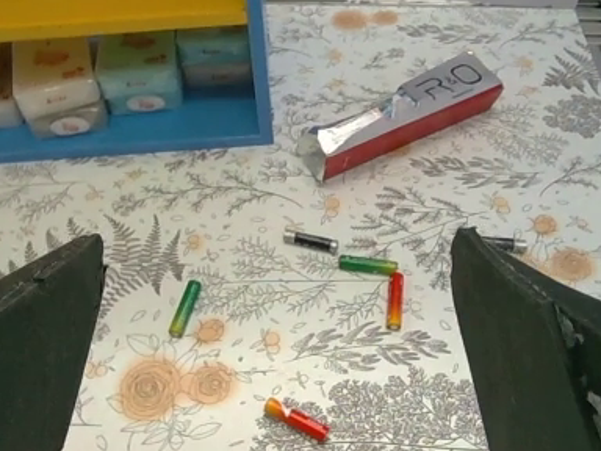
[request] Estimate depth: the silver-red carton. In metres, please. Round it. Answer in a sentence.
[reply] In camera coordinates, the silver-red carton has a depth of 0.52 m.
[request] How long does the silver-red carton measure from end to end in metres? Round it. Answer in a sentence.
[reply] The span of the silver-red carton along its longest direction is 0.19 m.
